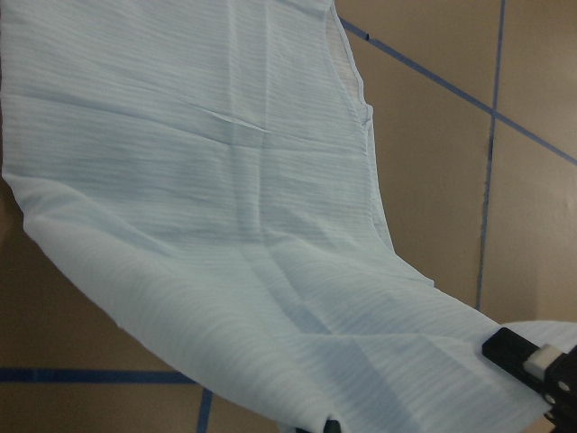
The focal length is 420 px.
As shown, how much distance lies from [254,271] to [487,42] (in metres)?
0.53

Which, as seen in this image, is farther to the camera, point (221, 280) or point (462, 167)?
point (462, 167)

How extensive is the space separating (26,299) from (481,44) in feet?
2.20

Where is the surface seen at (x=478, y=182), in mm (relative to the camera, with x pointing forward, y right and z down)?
(619, 280, -54)

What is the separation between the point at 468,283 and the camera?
597 mm

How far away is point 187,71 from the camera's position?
37.9 cm

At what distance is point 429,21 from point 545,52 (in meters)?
0.32

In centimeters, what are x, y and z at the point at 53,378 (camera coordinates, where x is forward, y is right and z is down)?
(31.5, -17.8, 12.0)

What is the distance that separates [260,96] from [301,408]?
12.38 inches

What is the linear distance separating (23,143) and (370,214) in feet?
1.16

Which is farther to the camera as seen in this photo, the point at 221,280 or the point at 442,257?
the point at 442,257

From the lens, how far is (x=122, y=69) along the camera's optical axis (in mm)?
348

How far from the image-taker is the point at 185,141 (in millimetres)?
376

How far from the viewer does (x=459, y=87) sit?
60.2 cm

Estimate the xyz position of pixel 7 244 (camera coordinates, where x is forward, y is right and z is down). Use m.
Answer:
(0.303, -0.204, 0.019)

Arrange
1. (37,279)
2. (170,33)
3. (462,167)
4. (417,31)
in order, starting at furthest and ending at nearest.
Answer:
1. (462,167)
2. (417,31)
3. (170,33)
4. (37,279)

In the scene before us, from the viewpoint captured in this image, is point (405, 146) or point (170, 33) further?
point (405, 146)

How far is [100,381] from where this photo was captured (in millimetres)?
333

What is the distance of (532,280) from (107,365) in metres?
0.65

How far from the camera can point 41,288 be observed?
0.31m

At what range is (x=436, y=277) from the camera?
1.837 ft

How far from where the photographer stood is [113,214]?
0.34 metres

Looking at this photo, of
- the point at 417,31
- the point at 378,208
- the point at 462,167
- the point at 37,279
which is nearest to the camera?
the point at 37,279
